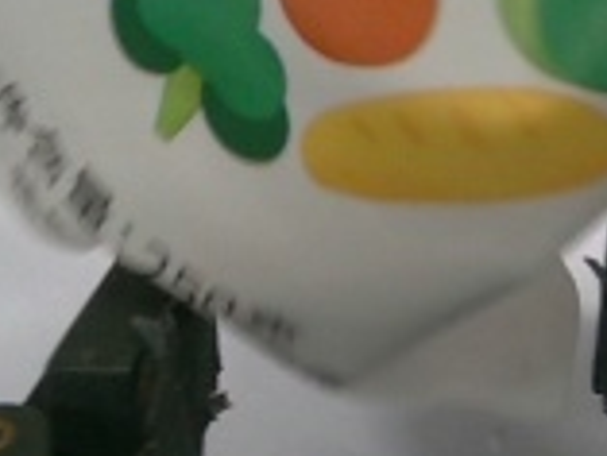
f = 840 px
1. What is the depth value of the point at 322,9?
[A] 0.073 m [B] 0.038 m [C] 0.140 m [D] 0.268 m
A
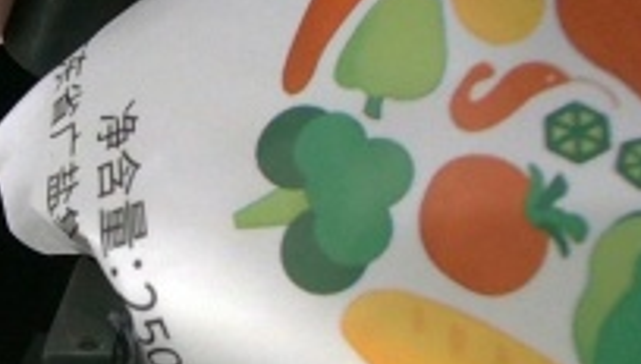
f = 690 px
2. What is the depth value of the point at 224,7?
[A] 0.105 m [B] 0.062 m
B
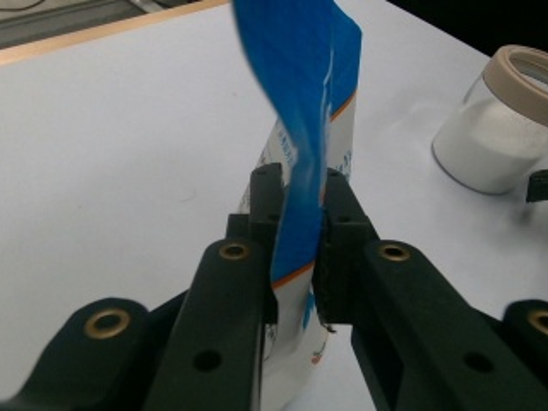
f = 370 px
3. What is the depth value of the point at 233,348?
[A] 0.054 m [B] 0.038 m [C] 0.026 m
A
